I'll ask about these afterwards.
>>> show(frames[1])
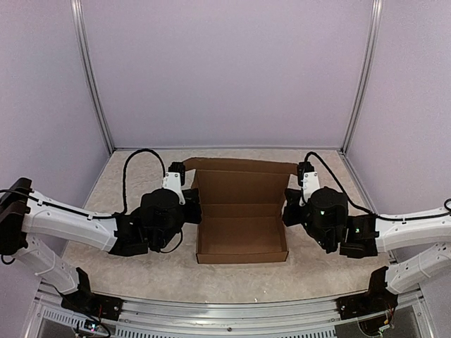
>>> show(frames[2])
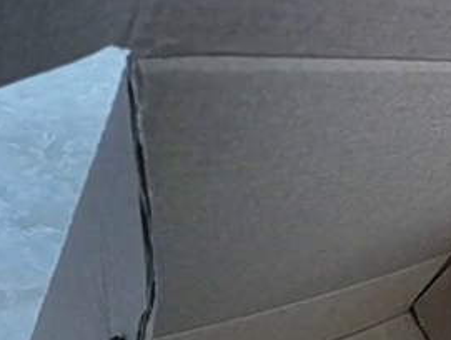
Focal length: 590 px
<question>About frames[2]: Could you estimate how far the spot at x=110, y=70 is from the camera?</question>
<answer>47.1 cm.</answer>
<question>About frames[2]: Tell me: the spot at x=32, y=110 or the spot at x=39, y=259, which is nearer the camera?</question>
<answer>The spot at x=39, y=259.</answer>
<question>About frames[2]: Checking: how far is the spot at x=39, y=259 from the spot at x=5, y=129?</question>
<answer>11.1 cm.</answer>
